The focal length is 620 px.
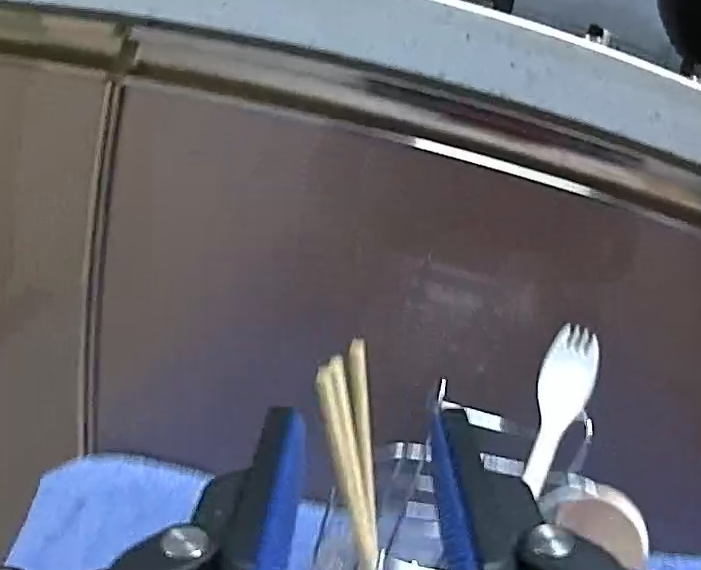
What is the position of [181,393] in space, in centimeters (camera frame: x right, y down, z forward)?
(-11.6, 7.5, 40.7)

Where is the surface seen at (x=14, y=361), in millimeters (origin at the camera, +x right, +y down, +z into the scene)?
(-255, 60, 415)

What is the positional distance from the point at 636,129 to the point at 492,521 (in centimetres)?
28.9

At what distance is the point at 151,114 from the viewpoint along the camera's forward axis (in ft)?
1.117

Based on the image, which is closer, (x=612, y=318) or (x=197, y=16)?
(x=197, y=16)

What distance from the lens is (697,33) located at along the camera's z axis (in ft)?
1.794

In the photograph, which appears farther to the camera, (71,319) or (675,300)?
(71,319)

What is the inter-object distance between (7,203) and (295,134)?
0.208 m

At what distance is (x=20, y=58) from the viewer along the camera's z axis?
33.4cm

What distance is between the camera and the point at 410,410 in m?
0.394

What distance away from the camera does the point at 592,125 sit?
312 mm

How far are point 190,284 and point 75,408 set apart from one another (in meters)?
0.149

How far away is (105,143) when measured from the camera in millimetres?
349

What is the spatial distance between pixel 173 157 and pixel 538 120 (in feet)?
0.694

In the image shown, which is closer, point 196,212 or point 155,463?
point 196,212

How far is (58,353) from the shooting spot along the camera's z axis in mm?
407

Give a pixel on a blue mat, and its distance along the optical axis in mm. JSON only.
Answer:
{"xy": [137, 521], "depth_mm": 364}

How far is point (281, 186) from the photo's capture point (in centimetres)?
34.9
